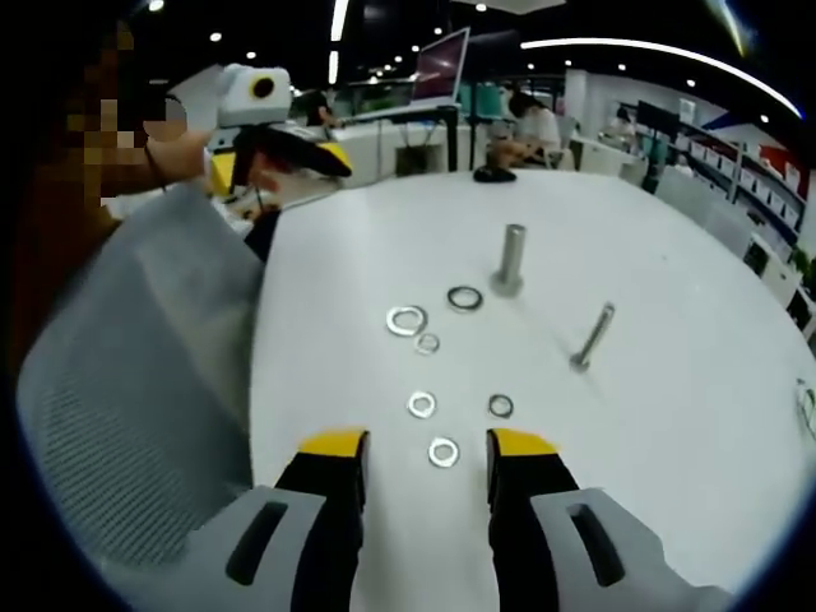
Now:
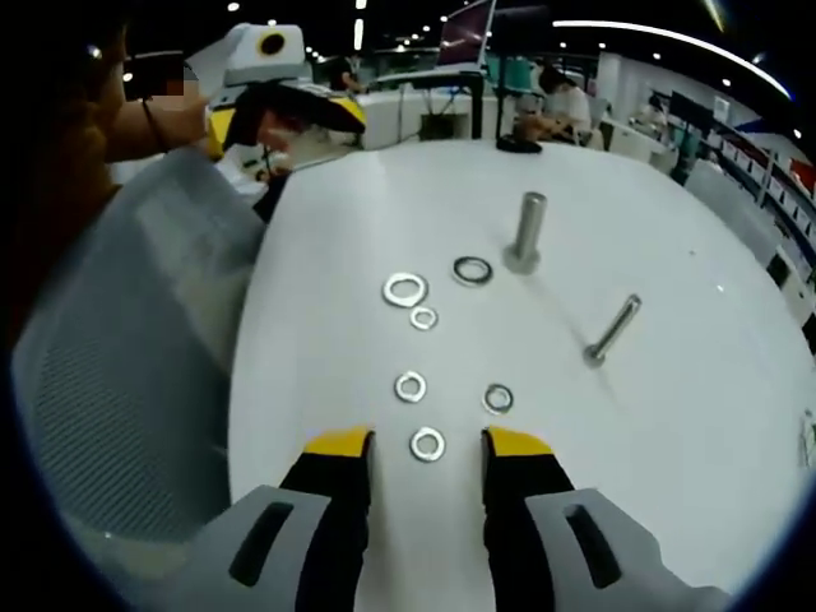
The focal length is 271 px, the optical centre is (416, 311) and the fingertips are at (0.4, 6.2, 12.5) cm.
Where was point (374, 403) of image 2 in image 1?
[390, 421]
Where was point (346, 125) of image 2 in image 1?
[333, 169]
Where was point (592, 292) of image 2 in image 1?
[573, 307]
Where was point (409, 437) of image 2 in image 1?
[426, 448]
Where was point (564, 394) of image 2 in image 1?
[556, 398]
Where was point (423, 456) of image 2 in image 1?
[440, 463]
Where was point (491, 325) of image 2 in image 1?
[486, 345]
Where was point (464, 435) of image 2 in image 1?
[474, 442]
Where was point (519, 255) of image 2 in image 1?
[504, 281]
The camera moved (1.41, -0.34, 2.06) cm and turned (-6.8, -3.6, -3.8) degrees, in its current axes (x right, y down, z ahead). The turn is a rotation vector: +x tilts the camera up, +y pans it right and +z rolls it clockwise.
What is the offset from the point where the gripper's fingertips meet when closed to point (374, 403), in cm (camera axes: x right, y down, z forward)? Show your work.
Same point in image 1: (390, 421)
Lens distortion: small
Without the rotation = (390, 421) rotated by (6.8, 3.6, 3.8) degrees = (402, 383)
Disparity in x = 402 - 374 = 28 px
Pixels from centre = 402 - 416 = -14 px
Depth = (focal length · move right - pixels from centre · move ahead) / disparity = (271 · 1.41 - (-14) · 2.06) / 28 = (382.11 - (-28.84)) / 28 = 410.95 / 28 = 14.7 cm
Right of the camera ≈ -2.4 cm
Down from the camera ≈ 5.2 cm
From the fingertips = (right, down, depth) - fingertips = (-2.4, 5.2, 14.7) - (0.4, 6.2, 12.5) = (-2.8, -1.0, 2.2) cm
Would closing now pinch that exact spot? no
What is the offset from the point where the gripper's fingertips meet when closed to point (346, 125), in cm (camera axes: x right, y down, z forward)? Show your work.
Same point in image 1: (333, 169)
Lens distortion: too large to triangulate
Depth by eye ≈ 16.1 cm
Right of the camera ≈ -5.2 cm
Down from the camera ≈ -13.7 cm
From the fingertips = (right, down, depth) - fingertips = (-5.2, -13.7, 16.1) - (0.4, 6.2, 12.5) = (-5.6, -19.9, 3.6) cm
Would closing now pinch that exact spot? no
